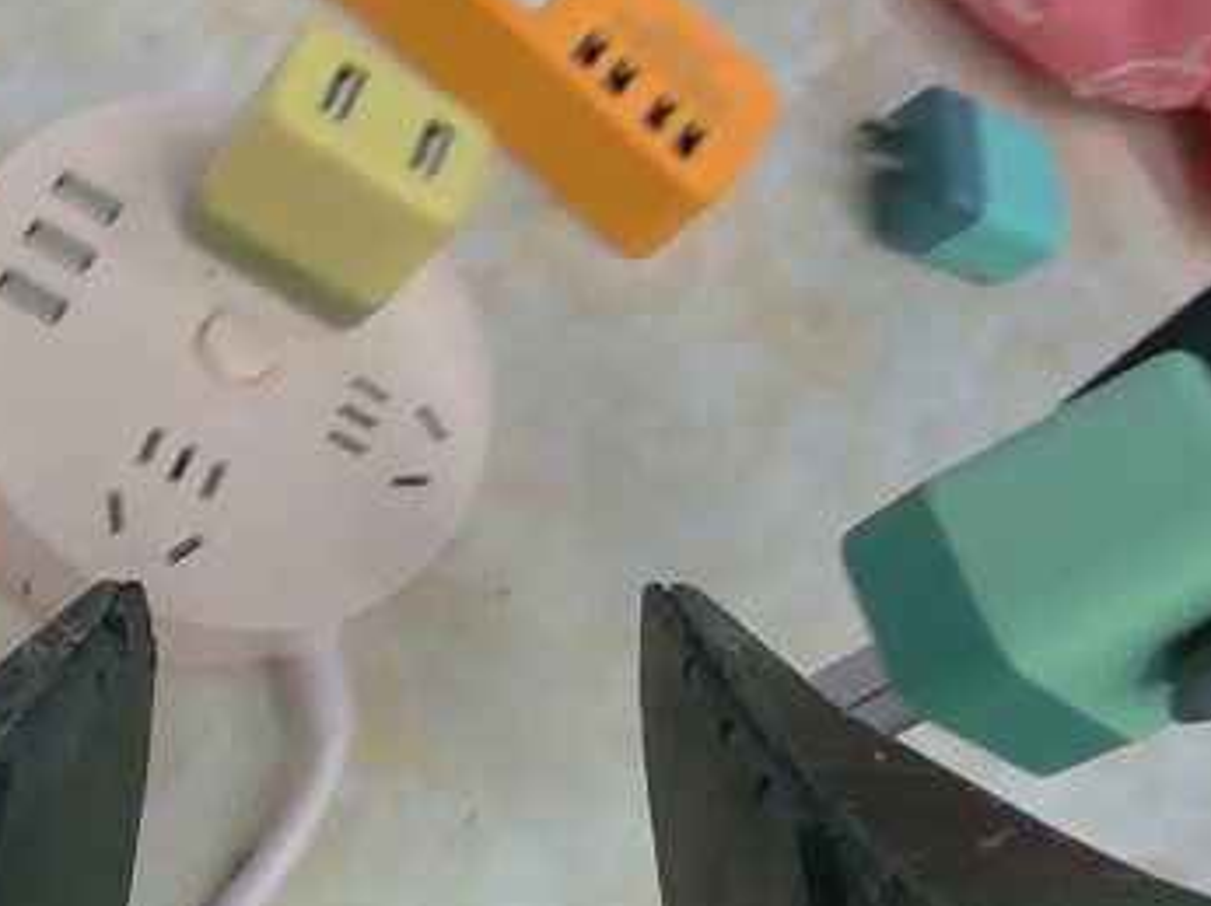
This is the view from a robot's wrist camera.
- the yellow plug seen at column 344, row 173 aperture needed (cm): 4.0
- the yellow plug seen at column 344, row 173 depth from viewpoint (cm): 25.3
